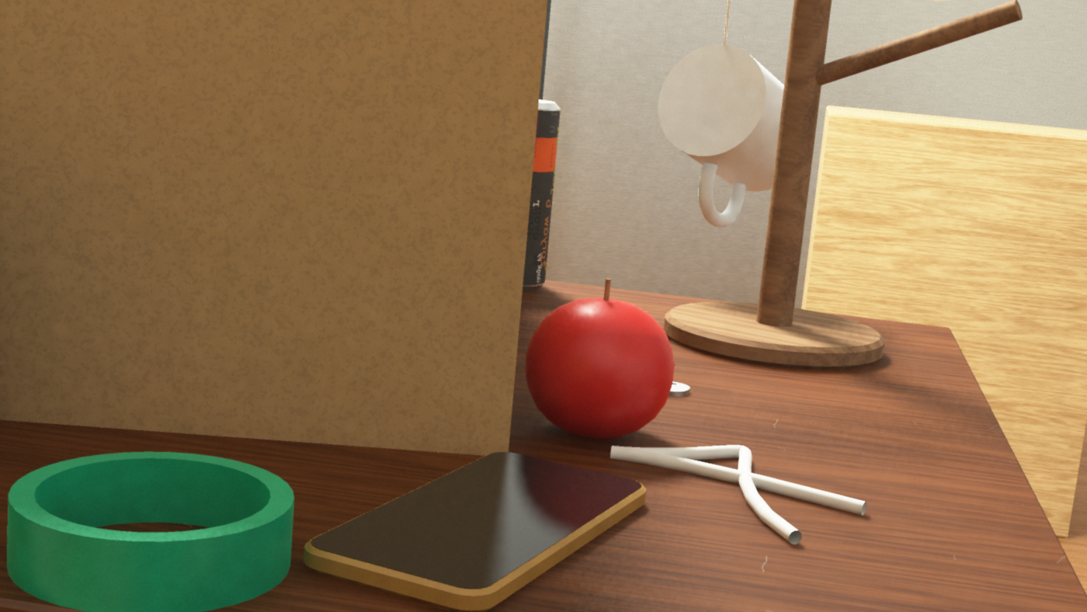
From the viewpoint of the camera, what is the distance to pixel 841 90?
4445 millimetres

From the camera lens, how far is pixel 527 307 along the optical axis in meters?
0.995

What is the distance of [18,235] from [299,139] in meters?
0.126

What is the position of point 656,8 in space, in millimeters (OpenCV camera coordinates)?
(321, -847, 4189)

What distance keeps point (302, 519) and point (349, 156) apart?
6.32 inches

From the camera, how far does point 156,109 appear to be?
61.4 cm

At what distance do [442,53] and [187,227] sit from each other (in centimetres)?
13.1

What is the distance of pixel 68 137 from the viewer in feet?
2.018

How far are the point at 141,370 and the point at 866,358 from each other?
45.3 centimetres

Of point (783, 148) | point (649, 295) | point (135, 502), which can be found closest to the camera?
point (135, 502)

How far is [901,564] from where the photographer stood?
1.829 ft

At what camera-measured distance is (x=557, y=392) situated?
0.666 meters

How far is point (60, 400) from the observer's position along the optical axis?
0.636 metres

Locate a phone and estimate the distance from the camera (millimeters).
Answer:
(476, 530), 528 millimeters

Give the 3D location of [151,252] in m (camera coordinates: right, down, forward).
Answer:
(-0.166, -0.023, 0.626)

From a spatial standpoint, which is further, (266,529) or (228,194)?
(228,194)

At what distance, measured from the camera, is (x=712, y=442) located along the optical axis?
702 millimetres

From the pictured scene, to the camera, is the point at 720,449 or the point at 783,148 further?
the point at 783,148
